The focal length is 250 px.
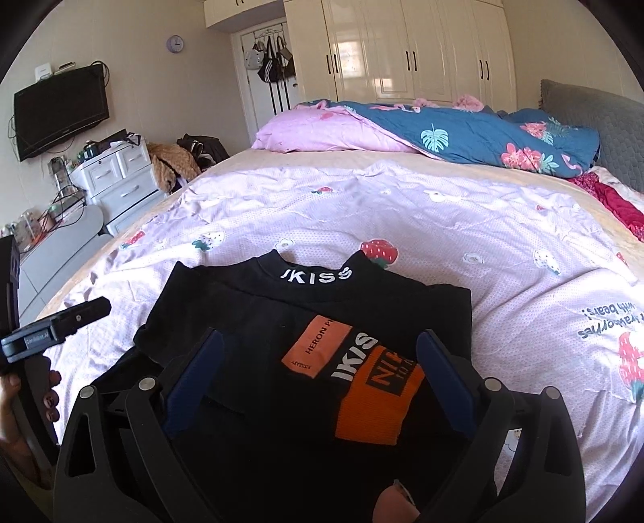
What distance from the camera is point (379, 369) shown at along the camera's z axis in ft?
0.627

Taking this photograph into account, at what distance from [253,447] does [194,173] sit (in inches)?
72.23

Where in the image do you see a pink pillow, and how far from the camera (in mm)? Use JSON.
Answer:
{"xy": [322, 128], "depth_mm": 1019}

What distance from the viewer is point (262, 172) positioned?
0.643 metres

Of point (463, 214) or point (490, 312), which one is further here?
point (463, 214)

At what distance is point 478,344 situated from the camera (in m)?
0.206

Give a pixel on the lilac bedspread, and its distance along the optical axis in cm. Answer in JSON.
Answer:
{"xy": [442, 225], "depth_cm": 39.6}

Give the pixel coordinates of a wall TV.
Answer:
(61, 108)

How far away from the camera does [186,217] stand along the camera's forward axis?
55.7cm

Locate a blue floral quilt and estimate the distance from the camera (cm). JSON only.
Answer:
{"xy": [483, 137], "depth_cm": 67.6}

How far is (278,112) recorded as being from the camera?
2.866 metres

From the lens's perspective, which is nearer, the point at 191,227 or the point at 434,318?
the point at 434,318

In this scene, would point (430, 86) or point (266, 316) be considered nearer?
point (266, 316)

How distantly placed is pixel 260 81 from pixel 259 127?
27.13 inches

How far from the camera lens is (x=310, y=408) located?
176mm

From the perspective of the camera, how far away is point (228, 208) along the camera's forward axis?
21.82 inches

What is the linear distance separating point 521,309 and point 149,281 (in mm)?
560

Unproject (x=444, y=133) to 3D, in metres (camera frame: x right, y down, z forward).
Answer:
(0.466, -0.492, 0.746)

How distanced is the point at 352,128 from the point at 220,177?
0.638 metres

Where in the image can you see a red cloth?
[616, 200]

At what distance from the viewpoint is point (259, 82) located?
259.6 cm

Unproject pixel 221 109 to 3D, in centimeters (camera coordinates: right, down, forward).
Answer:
(-120.7, -190.9, 242.3)

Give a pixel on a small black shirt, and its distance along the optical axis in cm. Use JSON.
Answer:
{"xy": [290, 321], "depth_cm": 25.4}
